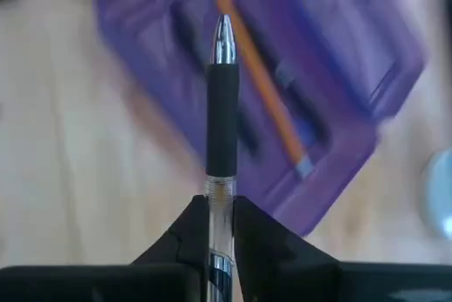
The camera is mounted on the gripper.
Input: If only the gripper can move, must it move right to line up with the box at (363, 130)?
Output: Yes
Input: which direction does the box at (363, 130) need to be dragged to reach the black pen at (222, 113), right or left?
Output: left
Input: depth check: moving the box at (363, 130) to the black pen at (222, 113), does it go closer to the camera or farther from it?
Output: closer
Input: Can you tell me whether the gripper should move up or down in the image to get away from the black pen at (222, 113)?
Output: down
